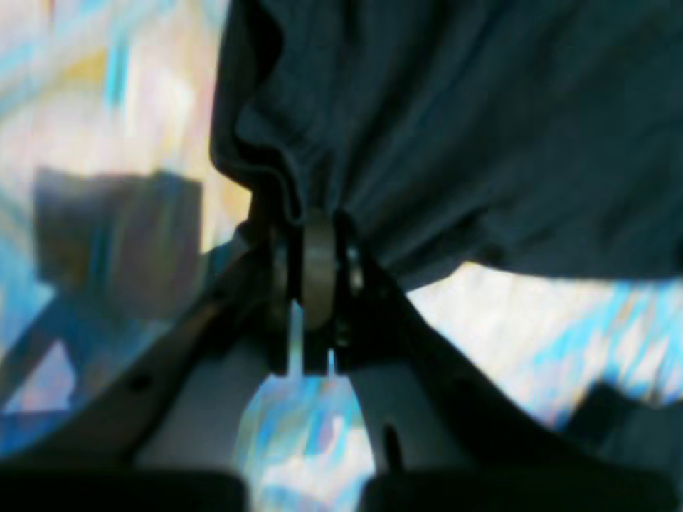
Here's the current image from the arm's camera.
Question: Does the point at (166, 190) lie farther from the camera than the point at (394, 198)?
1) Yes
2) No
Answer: 2) No

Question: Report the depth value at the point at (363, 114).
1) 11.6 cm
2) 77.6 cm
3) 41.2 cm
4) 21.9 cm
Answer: 1) 11.6 cm

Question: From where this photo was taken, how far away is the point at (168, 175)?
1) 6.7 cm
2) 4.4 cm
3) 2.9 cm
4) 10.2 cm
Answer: 4) 10.2 cm

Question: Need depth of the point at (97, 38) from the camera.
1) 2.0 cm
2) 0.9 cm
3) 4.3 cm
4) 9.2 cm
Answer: 4) 9.2 cm

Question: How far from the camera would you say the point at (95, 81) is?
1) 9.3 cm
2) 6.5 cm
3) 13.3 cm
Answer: 1) 9.3 cm

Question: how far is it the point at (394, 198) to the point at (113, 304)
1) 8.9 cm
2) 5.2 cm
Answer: 1) 8.9 cm

